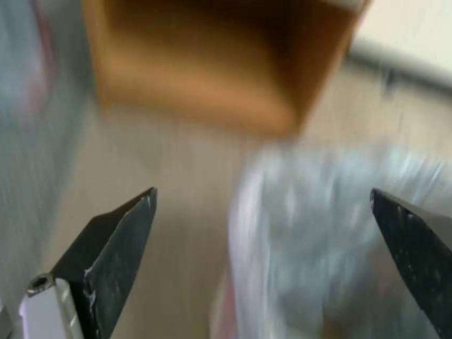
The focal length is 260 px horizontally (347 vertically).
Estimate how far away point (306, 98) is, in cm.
51.2
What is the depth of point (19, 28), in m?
0.462
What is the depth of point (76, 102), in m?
0.501
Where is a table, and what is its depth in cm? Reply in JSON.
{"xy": [196, 69], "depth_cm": 52.7}
